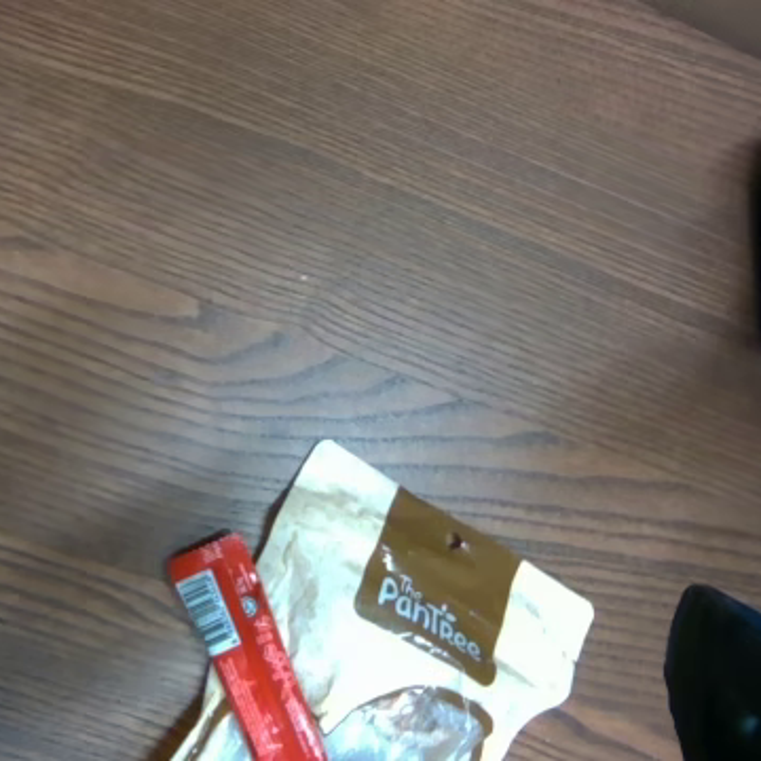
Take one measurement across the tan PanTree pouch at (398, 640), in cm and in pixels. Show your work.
Physical span ≈ 13.9 cm
Opposite edges: (261, 556), (529, 720)
Span in the image = √((529 - 261)² + (720 - 556)²) = 314 px
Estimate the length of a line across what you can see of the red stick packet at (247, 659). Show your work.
Physical span ≈ 2.8 cm
Opposite edges: (219, 672), (282, 643)
Span in the image = √((282 - 219)² + (672 - 643)²) = 69 px
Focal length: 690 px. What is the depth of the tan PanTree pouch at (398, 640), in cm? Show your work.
Distance = focal length · physical span / span in the image = 690 · 13.9 / 314 = 30.5 cm
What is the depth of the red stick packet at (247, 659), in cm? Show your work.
Distance = focal length · physical span / span in the image = 690 · 2.8 / 69 = 28.0 cm
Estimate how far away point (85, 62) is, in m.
0.315
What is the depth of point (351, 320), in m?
0.324
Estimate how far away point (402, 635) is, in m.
0.280
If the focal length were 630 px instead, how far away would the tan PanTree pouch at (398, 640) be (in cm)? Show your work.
Distance = focal length · physical span / span in the image = 630 · 13.9 / 314 = 27.9 cm
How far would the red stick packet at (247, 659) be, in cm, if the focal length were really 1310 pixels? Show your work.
Distance = focal length · physical span / span in the image = 1310 · 2.8 / 69 = 53.2 cm
